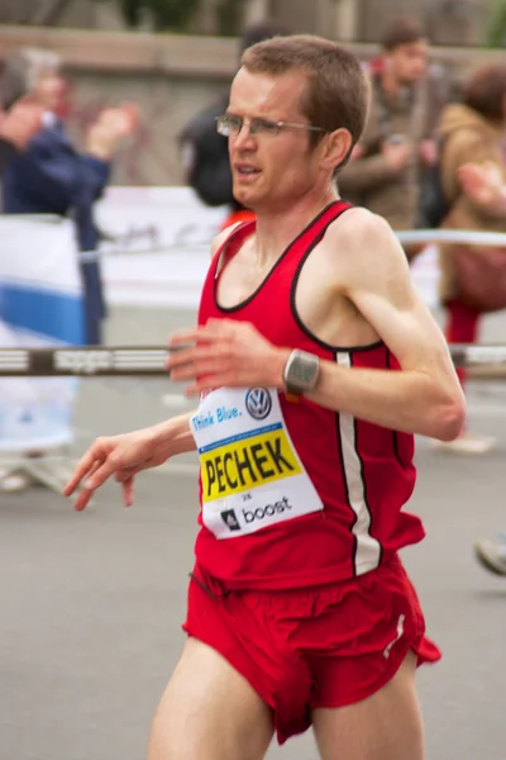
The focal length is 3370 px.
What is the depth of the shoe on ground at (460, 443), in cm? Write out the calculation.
Opposite edges: (432, 440), (495, 446)
Physical size: about 32.8 cm
Size in pixels = sqrt((495 - 432)^2 + (446 - 440)^2) = 63 px
Depth = focal length * physical size / size in pixels = 3370 * 32.8 / 63 = 1754.5 cm
